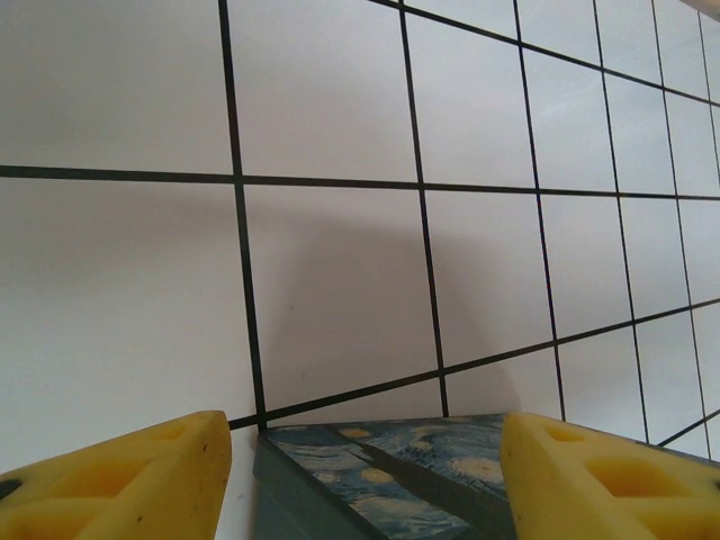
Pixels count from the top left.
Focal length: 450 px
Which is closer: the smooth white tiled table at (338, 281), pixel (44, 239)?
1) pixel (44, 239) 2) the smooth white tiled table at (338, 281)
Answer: 1
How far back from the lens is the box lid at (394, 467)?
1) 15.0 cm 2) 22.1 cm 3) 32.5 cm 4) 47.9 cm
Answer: 1
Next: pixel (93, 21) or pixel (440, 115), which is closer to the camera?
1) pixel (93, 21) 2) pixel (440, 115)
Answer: 1
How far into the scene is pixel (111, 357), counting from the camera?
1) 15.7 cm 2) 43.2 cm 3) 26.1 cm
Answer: 1
